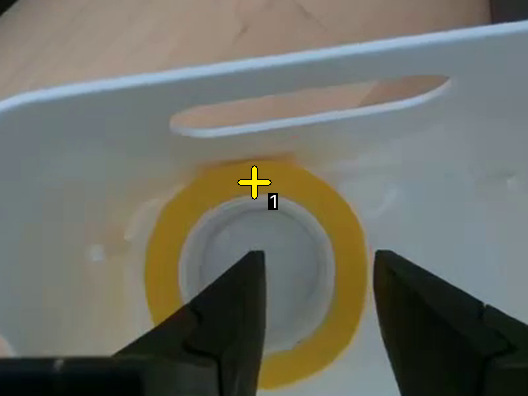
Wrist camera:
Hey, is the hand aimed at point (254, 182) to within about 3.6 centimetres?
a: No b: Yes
b
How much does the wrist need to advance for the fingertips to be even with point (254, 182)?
1.4 centimetres
